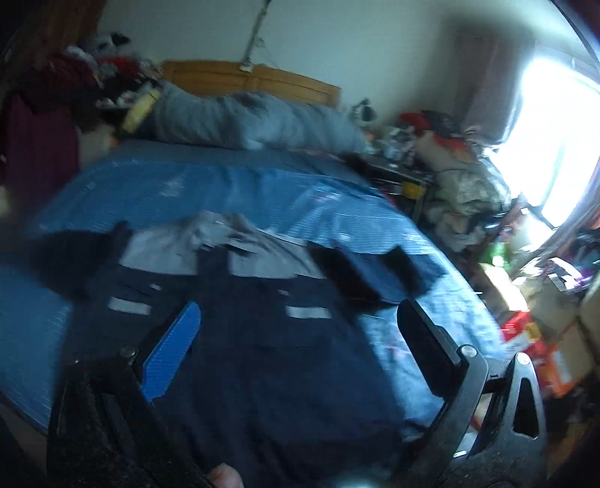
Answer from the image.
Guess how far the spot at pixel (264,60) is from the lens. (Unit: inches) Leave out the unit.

55.2

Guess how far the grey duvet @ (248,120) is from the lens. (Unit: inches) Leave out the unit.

43.1

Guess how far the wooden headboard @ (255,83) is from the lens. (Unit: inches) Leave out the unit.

58.1

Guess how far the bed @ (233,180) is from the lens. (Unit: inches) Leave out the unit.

32.8

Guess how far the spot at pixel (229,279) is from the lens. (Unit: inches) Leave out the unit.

17.3

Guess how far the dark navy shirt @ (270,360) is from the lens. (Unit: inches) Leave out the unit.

12.5

